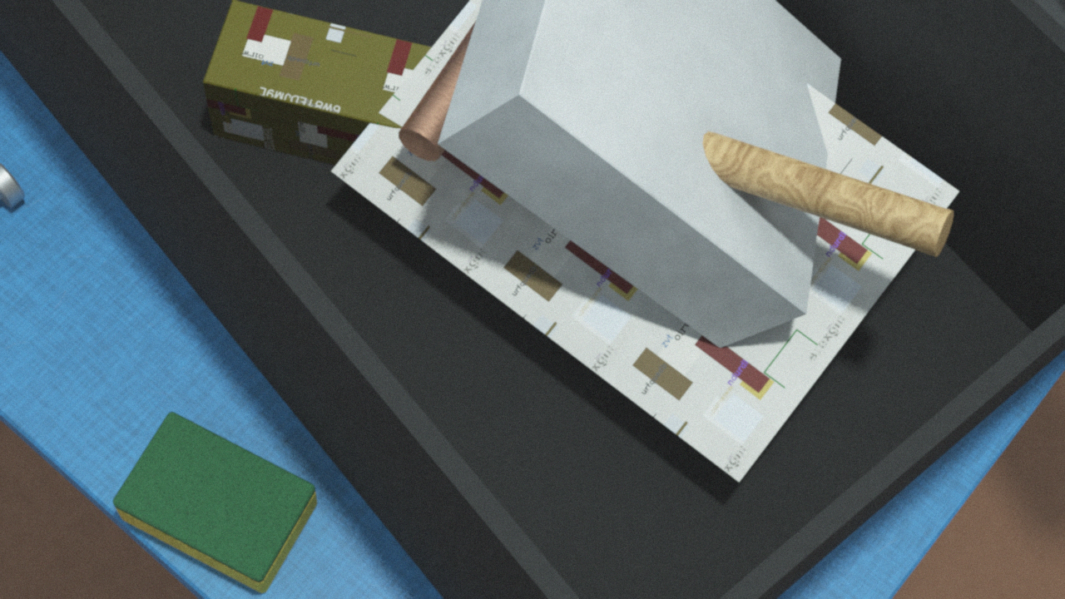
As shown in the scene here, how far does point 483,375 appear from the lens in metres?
0.974

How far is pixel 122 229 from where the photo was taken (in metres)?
0.996

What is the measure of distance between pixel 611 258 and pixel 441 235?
120 millimetres

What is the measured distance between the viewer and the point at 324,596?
91.8 centimetres

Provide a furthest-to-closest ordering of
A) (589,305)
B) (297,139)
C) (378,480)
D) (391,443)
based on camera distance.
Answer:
(297,139)
(589,305)
(378,480)
(391,443)

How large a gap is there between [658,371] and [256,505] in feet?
0.777

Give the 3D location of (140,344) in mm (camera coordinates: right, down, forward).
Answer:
(-233, 26, 968)

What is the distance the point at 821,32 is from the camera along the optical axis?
100.4cm

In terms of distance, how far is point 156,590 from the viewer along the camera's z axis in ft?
5.605

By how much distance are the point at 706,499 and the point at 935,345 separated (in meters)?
0.179

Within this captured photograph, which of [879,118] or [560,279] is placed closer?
[560,279]

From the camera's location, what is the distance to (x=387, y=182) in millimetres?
953

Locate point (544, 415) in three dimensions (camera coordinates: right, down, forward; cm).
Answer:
(0.7, 6.9, 96.7)

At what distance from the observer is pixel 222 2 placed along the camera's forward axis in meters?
1.060

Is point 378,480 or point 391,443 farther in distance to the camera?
point 378,480

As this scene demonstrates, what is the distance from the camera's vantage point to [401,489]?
0.828 metres

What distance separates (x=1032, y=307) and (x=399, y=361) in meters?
0.388

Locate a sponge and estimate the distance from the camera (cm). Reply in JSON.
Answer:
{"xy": [216, 502], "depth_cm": 90.0}
